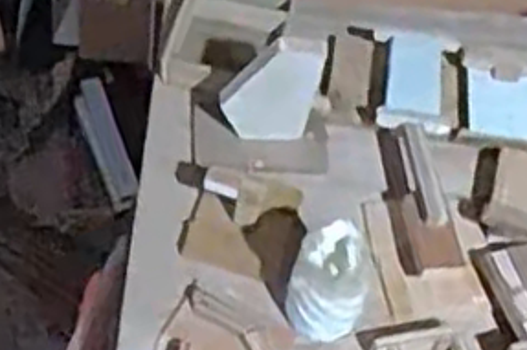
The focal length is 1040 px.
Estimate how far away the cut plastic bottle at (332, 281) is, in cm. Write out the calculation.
Edges: (344, 220), (316, 343)
True size: about 10.5 cm
Size in pixels = sqrt((344 - 316)^2 + (343 - 220)^2) = 126 px
Distance from the camera = focal length * true size / size in pixels = 1040 * 10.5 / 126 = 86.7 cm
